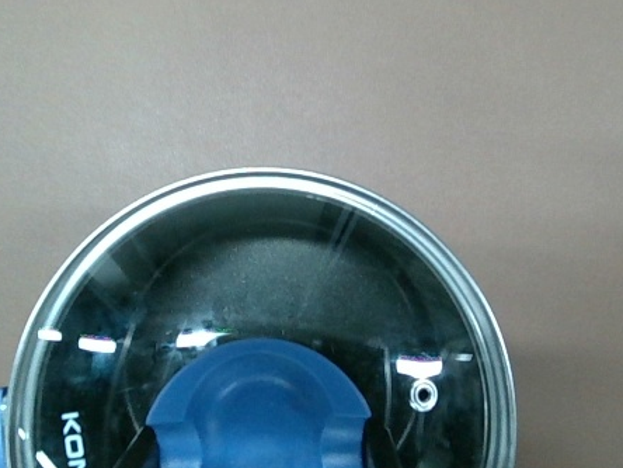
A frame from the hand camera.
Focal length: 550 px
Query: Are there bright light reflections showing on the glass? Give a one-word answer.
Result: Yes
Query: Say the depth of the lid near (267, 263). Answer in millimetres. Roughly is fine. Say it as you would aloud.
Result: one hundred ninety-four millimetres
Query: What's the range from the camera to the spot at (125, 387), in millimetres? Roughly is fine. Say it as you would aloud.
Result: one hundred eighty millimetres
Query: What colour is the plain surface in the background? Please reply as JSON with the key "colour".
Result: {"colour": "greyish brown"}
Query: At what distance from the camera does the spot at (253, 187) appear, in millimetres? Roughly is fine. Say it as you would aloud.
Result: one hundred eighty-five millimetres
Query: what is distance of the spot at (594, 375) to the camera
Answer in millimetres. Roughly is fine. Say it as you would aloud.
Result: two hundred eighty-three millimetres
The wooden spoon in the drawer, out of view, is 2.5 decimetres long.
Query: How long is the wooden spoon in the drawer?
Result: The wooden spoon in the drawer is 2.5 decimetres long.
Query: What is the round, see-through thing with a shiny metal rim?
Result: A glass pot lid
